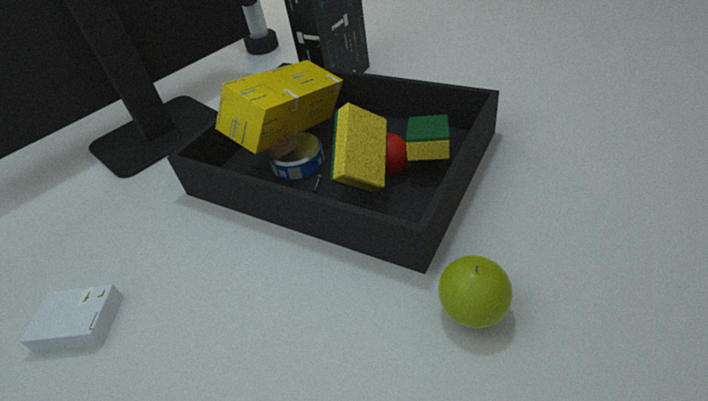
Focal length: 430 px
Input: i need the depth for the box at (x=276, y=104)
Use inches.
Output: 22
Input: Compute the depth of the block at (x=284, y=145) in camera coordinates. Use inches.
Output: 24
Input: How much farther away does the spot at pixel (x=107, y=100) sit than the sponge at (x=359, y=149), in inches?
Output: 7
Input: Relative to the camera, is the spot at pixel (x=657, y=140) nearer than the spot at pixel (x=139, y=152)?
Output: yes
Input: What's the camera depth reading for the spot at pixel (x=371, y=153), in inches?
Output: 22
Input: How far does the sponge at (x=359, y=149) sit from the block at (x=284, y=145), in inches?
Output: 5
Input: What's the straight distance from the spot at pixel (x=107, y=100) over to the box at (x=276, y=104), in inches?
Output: 14
